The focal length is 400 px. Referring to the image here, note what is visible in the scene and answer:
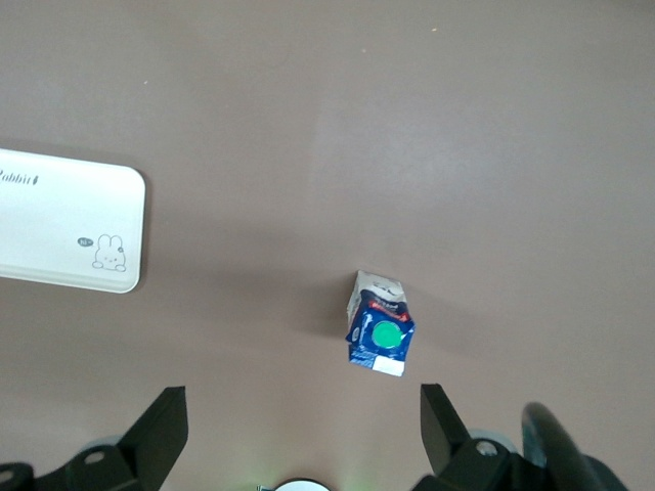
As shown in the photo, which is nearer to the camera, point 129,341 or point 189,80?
point 189,80

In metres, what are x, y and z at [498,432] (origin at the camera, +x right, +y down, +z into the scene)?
(0.311, 0.341, 0.724)

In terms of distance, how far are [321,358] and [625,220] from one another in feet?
1.86

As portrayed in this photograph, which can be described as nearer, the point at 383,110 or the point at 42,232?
the point at 383,110

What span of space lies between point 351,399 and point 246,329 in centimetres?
23.1

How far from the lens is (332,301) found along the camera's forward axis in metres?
0.69

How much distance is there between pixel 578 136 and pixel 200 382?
0.78m

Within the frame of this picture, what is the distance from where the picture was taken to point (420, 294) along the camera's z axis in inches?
27.08

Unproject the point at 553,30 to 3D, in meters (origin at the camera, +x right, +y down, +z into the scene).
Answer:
(0.350, -0.340, 0.615)

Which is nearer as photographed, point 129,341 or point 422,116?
point 422,116

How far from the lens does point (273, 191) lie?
2.192ft

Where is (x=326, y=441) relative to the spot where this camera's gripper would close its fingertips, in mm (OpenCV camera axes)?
(5, 304, 574)

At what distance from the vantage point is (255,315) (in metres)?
0.70

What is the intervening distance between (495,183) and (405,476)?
563mm

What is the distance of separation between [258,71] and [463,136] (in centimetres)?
34.9

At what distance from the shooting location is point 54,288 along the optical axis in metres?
0.71

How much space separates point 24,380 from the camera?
0.74 meters

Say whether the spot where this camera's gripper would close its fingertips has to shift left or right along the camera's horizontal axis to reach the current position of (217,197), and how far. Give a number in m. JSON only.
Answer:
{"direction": "left", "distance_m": 0.180}

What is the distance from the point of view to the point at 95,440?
29.67 inches

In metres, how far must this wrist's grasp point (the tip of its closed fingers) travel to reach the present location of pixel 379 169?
0.54

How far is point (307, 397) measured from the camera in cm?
72.5

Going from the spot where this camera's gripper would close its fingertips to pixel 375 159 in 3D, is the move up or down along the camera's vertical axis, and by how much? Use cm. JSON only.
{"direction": "up", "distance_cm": 20.5}

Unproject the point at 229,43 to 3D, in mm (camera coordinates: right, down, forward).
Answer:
(-162, -328, 634)

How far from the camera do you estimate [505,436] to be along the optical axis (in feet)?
2.38

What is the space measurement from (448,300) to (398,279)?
0.312 feet
